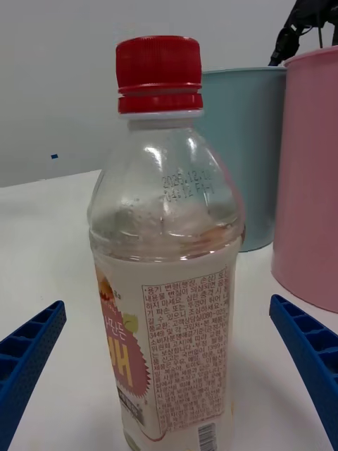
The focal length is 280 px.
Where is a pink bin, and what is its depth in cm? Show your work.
Pixel: (305, 248)
Endpoints: (304, 54), (304, 299)
Size in the image = 299 - 54 = 245 px
True size ≈ 22.1 cm
Depth = focal length · true size / size in the image = 280 · 22.1 / 245 = 25.3 cm
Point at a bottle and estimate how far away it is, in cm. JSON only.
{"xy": [165, 238], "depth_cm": 9.4}
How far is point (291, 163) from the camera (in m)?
0.256
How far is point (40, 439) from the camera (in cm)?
17.3
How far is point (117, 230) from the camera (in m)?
0.097
